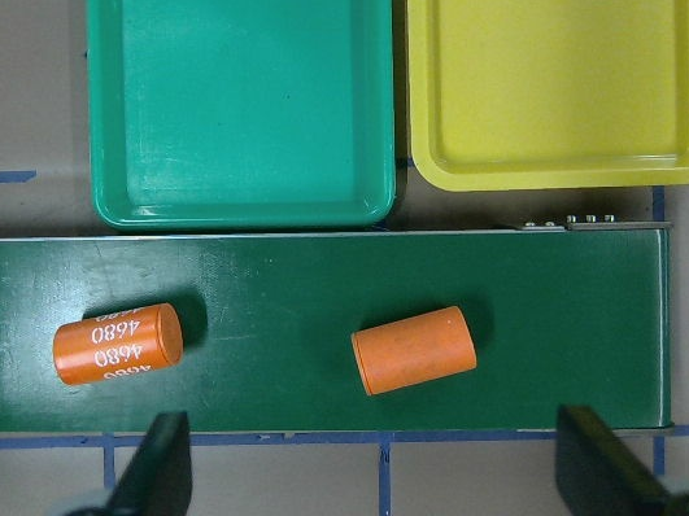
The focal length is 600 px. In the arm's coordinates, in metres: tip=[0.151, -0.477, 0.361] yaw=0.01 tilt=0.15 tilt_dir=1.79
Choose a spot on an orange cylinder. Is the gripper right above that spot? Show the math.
Orange cylinder: pixel (430, 346)
Spot straight below the gripper: (354, 294)
Offset right in the picture ≈ 0.053 m
Offset up in the picture ≈ -0.036 m
Picture right, in the arm's axes = (cos(yaw), sin(yaw)) = (cos(0.01), sin(0.01)) = (1.000, 0.010)
Picture up, in the arm's axes = (-sin(yaw), cos(yaw)) = (-0.010, 1.000)
Move = offset right × picture right + offset up × picture up = 0.053 × (1.000, 0.010) + (-0.036) × (-0.010, 1.000) = (0.053, -0.035) m
New position = tip + move = (0.151, -0.477) + (0.053, -0.035) = (0.204, -0.512) m
Length of the move = √(0.053² + (-0.035)²) = 0.064 m
Lined up (within 0.02 m)? 0.064 ≥ 0.02, so no
